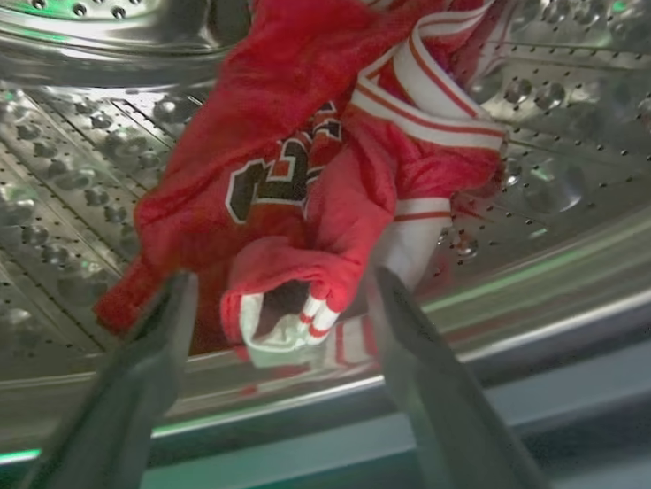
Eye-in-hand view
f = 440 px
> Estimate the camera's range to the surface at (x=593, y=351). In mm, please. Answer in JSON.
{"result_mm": 123}
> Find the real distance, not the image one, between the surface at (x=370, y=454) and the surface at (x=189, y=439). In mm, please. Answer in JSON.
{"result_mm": 55}
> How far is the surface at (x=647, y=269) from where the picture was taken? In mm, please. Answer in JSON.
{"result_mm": 125}
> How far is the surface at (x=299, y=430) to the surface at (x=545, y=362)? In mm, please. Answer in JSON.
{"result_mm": 74}
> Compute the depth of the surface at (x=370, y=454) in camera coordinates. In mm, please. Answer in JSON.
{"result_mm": 129}
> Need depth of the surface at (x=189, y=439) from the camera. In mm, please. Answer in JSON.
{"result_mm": 128}
